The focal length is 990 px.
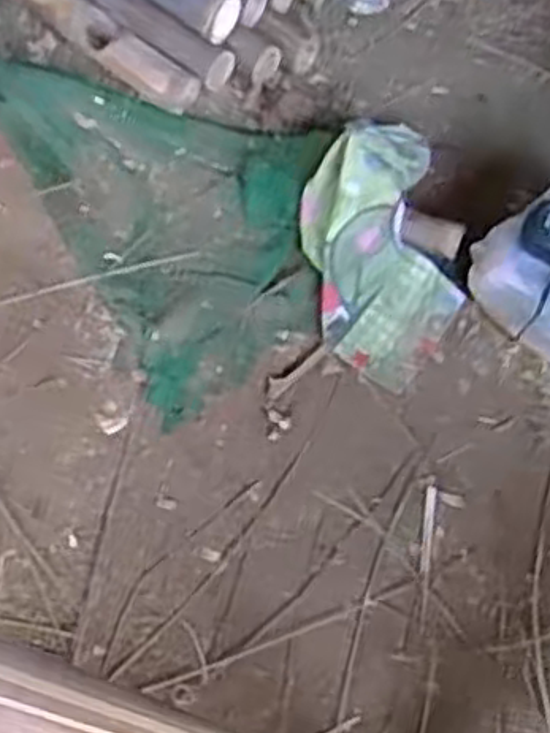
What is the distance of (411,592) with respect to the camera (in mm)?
1231

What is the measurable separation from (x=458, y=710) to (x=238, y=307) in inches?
24.54

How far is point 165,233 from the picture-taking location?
58.67 inches

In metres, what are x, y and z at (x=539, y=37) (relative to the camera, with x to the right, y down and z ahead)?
(0.461, -0.566, 1.832)

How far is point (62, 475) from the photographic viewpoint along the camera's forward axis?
128.7 cm

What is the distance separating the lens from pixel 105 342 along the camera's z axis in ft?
4.523

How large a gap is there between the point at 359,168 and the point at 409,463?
0.402 meters

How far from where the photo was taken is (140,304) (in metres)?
1.409

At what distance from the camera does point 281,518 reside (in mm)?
1268

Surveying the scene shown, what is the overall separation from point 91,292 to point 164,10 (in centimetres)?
50.2

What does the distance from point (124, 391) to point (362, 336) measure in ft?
1.130

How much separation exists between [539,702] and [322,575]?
0.305m

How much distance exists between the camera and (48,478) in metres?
1.284

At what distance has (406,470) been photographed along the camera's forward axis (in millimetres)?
1314

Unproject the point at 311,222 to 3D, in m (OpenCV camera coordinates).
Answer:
(0.051, -0.198, 1.438)

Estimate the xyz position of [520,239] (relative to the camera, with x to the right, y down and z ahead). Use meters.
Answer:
(0.336, -0.168, 1.398)

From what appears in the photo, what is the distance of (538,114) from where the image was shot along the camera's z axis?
1.714 meters

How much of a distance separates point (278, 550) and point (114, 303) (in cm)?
42.6
